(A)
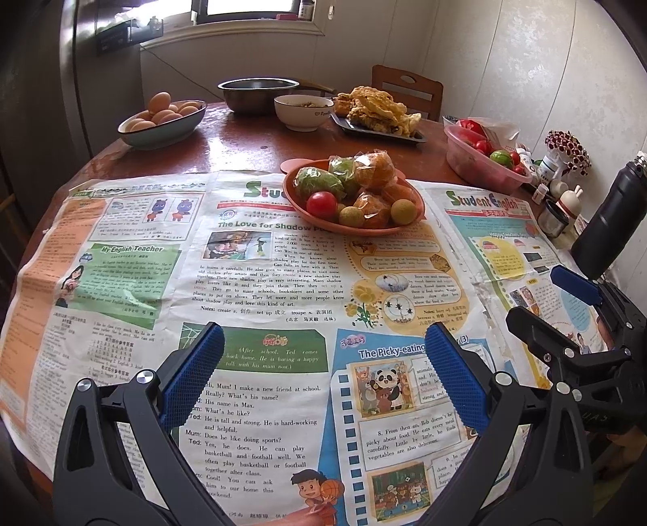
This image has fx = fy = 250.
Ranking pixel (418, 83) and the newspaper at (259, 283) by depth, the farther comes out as pixel (418, 83).
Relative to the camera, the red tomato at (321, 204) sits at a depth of 8.3 in.
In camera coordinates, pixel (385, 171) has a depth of 9.0 in.
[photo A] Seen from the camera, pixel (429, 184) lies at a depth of 13.3 in.
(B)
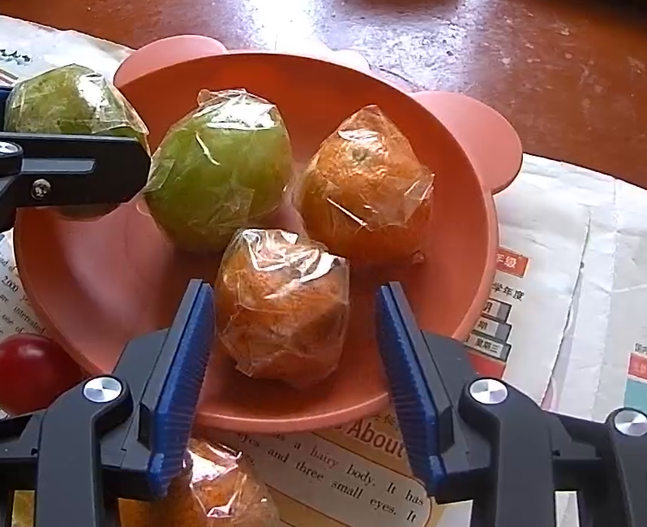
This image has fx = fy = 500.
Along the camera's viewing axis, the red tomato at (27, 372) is 4.8 in out.
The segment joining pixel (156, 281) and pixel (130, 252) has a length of 0.6 in.
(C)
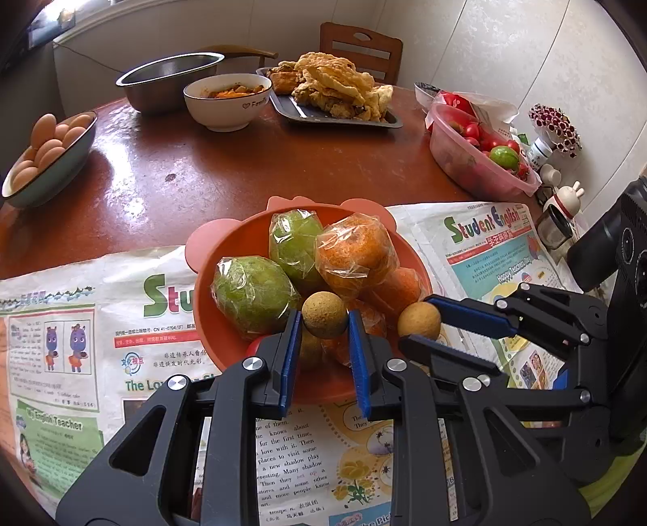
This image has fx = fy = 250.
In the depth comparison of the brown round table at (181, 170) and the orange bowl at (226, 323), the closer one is the orange bowl.
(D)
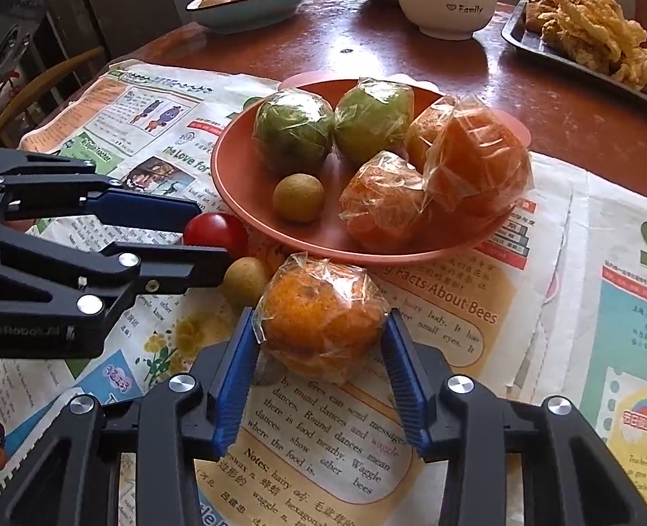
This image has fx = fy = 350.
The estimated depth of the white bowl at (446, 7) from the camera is 9.5 in.
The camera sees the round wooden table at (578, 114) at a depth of 7.8 in.
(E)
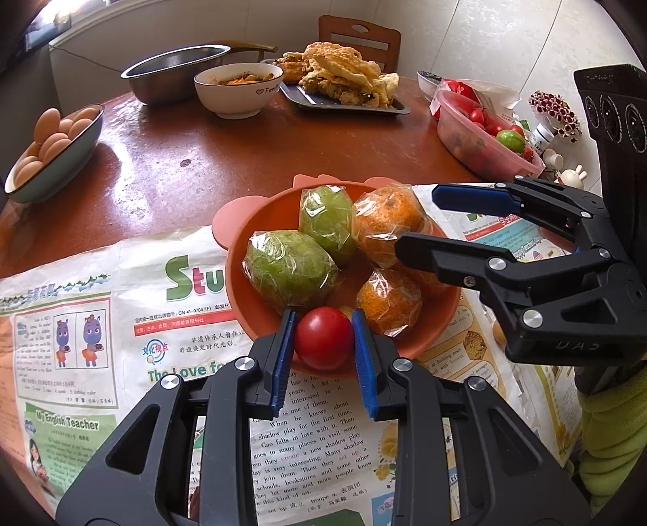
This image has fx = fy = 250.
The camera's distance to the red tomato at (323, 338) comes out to 4.1 in.
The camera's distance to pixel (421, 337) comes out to 5.2 in.
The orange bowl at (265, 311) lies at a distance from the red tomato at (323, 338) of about 1.6 in.
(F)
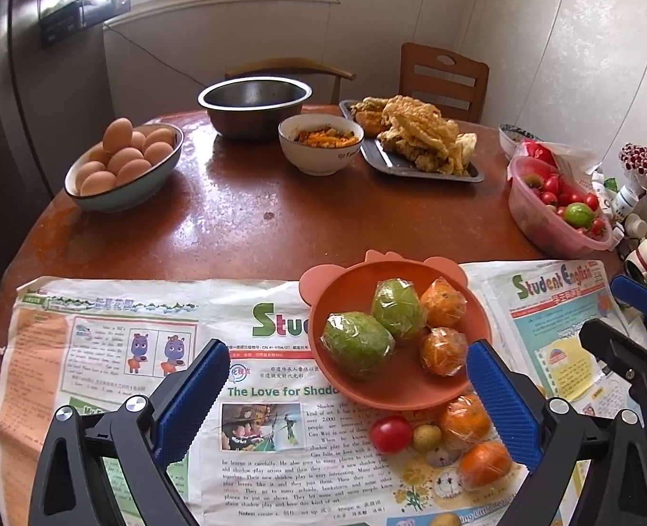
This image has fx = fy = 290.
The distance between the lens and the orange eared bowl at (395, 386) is 8.1 in.
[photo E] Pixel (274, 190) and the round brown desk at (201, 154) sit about 3.8 in from each other.
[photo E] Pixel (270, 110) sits 11.3 in from the camera.
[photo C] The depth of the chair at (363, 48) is 31.5 in.
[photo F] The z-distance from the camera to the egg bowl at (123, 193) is 10.7 in.
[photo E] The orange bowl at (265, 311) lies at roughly 5.1 in from the camera.
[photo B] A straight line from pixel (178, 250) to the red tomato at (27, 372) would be 2.5 in long.
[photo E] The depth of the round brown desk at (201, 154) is 8.5 in.
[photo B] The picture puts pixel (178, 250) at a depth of 6.3 in.
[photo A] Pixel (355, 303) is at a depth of 7.6 in.
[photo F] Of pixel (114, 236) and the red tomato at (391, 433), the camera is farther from pixel (114, 236).
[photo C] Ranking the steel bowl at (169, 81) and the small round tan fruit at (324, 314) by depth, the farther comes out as the steel bowl.
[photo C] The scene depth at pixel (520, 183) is 9.1 in.
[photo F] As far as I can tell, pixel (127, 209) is 12.3 in from the camera.
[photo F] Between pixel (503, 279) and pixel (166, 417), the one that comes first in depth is pixel (166, 417).
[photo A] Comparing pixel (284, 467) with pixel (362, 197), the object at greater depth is pixel (362, 197).
